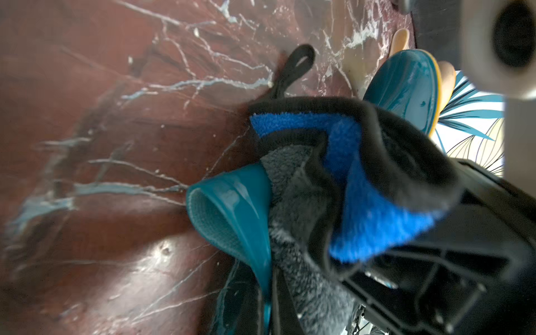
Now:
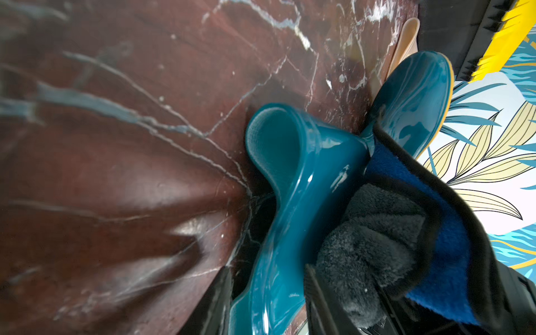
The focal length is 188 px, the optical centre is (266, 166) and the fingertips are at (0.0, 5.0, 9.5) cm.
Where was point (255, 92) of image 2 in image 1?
[235, 144]
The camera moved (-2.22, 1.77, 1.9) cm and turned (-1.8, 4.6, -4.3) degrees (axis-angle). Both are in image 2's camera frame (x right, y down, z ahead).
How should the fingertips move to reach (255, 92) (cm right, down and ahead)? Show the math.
Same point in image 1: (235, 144)
Lens distortion: small
With the camera's turn undone = (235, 144) rotated by (1.8, -4.6, 4.3) degrees = (221, 135)
Disparity in y = 135 - 92 = 43 px
Pixels from centre = 135 - 166 = -31 px
Depth = (focal length * move down - pixels from centre * move ahead) / disparity = (188 * 1.77 - (-31) * 1.9) / 43 = (332.76 - (-58.9)) / 43 = 391.66 / 43 = 9.1 cm
Right of the camera: about -0.6 cm
Down from the camera: about -3.4 cm
Offset = (right, down, depth) - fingertips = (-0.6, -3.4, 9.1) - (0.0, 5.0, 9.5) = (-0.6, -8.4, -0.4) cm
Between the fingers? no
